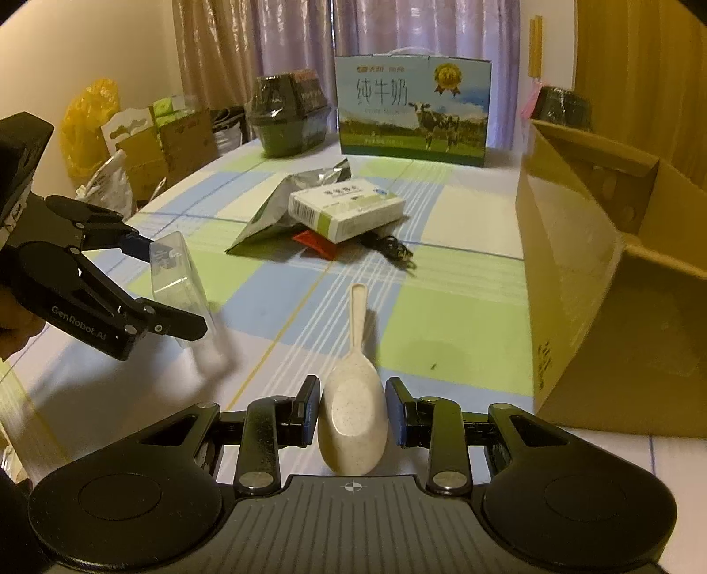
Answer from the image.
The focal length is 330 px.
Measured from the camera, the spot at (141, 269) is 0.352 m away.
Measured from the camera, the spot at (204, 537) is 0.039 m away.
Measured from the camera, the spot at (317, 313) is 0.276 m away.
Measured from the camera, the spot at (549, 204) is 0.219 m away.
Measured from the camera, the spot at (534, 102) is 0.420 m away.
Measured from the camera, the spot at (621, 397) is 0.141 m away.
